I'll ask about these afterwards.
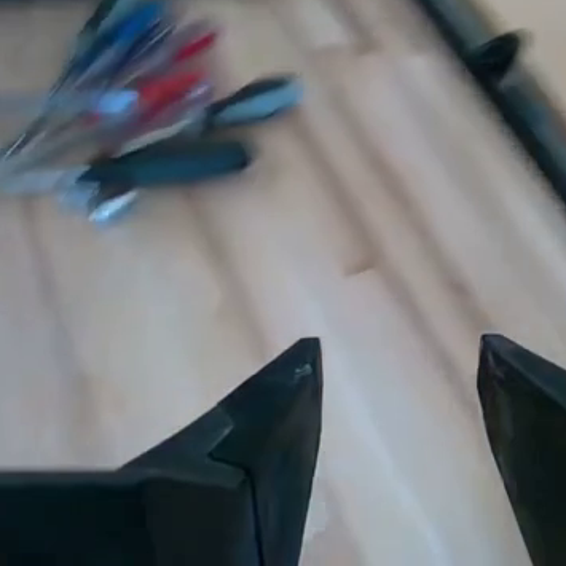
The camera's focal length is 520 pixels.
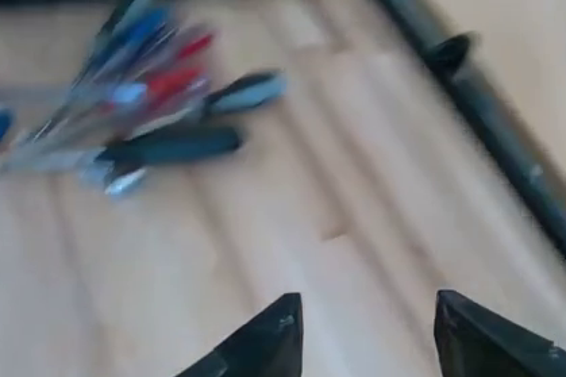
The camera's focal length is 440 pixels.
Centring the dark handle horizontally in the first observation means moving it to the right.
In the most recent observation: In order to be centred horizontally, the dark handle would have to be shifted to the right.
